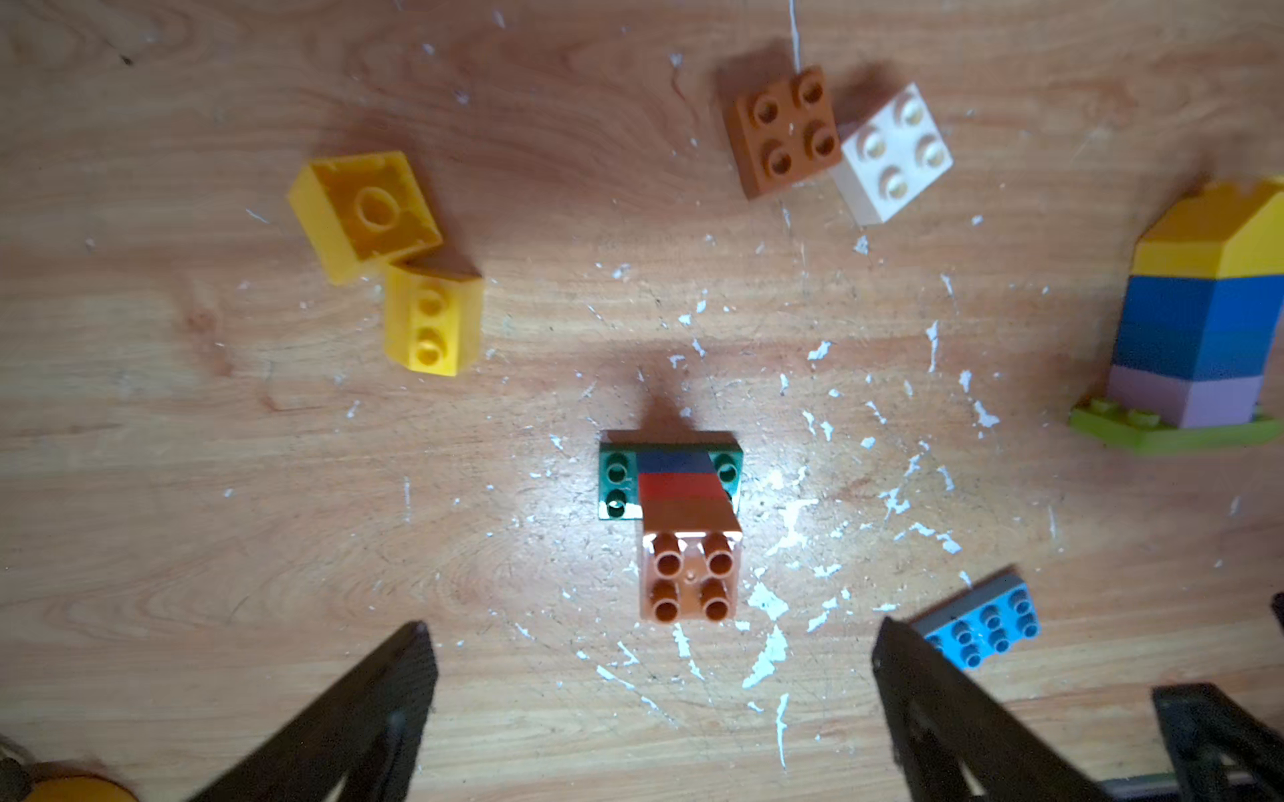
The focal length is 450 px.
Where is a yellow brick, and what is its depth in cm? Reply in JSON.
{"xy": [358, 202], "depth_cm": 15.2}
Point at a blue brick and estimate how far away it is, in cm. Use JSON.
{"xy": [987, 619], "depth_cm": 22.8}
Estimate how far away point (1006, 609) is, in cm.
23.2
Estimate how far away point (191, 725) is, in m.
0.22
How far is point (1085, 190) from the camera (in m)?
0.19
